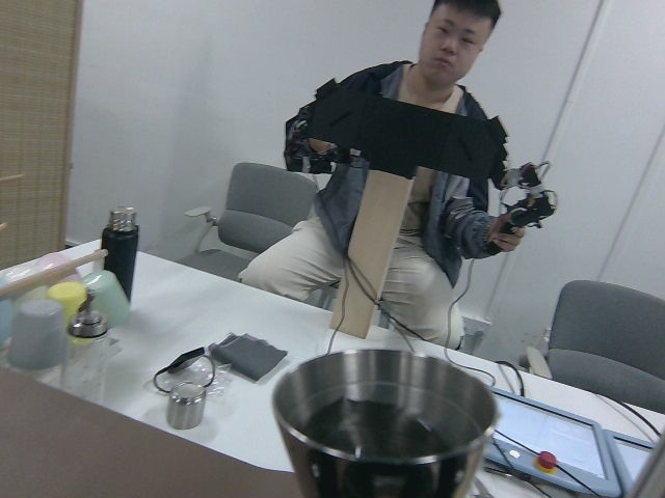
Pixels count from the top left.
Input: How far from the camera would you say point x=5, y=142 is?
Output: 1.62 m
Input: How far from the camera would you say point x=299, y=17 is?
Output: 2.26 m
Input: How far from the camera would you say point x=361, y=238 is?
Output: 1.10 m
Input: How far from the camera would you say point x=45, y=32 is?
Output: 1.61 m
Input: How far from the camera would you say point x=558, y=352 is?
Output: 1.65 m
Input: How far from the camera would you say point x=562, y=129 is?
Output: 2.14 m
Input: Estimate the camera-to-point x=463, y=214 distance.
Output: 1.45 m
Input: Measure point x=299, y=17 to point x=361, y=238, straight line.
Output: 1.59 m
